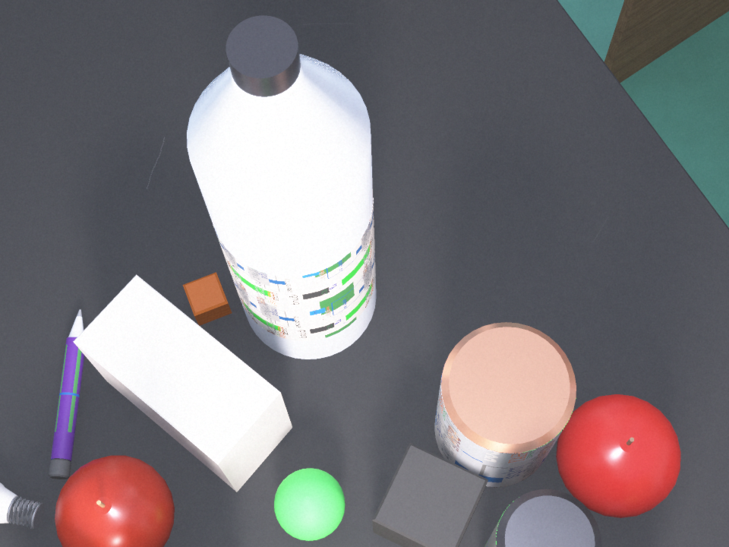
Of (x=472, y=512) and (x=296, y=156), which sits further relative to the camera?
(x=472, y=512)

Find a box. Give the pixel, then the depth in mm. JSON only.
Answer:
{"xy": [186, 382], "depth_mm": 671}

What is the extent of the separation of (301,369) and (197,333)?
104mm

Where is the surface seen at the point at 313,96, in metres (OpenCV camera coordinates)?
(-0.023, -0.078, 0.520)

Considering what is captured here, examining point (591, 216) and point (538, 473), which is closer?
point (538, 473)

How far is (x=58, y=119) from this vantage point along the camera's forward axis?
2.728 ft

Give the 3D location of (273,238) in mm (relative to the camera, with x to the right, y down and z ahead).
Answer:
(-44, -17, 572)

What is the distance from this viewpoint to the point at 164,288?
786 millimetres

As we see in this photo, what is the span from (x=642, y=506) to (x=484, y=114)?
0.295 m

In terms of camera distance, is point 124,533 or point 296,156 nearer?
point 296,156

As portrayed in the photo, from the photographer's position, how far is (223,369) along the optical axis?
2.207 ft

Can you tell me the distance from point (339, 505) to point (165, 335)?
0.472ft

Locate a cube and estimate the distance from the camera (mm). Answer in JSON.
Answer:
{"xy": [207, 298], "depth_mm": 758}

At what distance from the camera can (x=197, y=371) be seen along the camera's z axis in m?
0.673

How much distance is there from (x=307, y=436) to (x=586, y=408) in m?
0.176

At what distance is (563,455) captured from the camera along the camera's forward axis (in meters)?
0.696

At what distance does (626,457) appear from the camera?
2.208ft

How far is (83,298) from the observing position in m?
0.784

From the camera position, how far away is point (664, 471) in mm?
677
